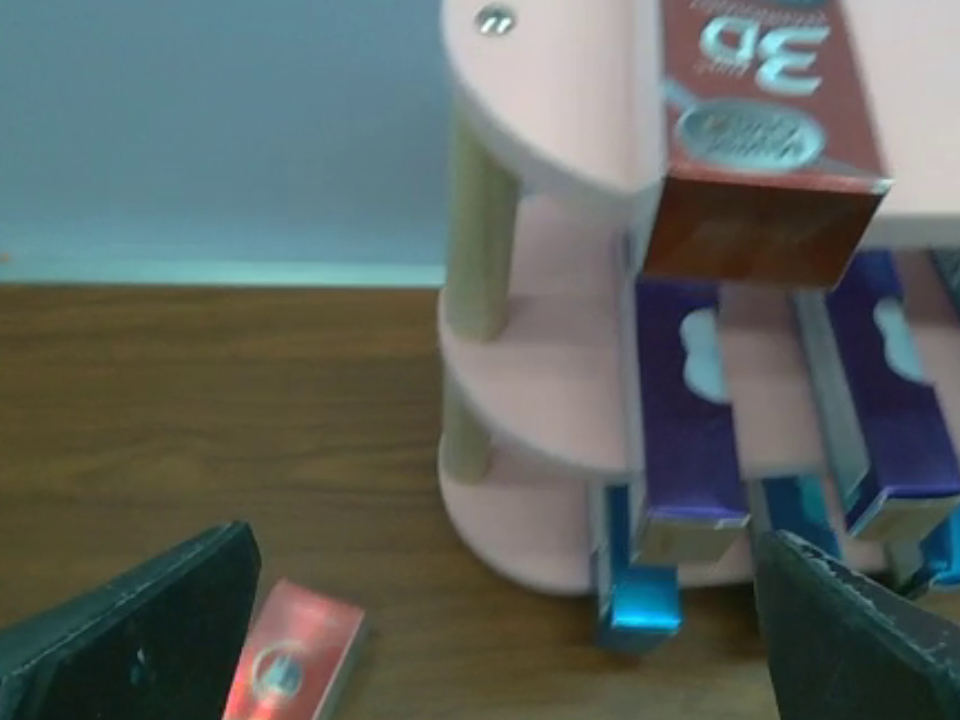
[request] For the purple carton at column 899, row 475 to be kept by the crop, which half of the frame should be trimmed off, right or left?
[reply] left
[request] To reach the red carton at column 774, row 182 from the image centre, should the gripper move away from or towards the image's left edge?
[reply] away from
[request] If the robot grabbed at the view's centre and missed the red carton at column 774, row 182, on which side of the red carton at column 774, row 182 did that attempt land, right or left?
[reply] left
[request] Which way must the camera pan, right or left, for the purple carton at column 899, row 475 to arrive at the middle of the frame?
[reply] right
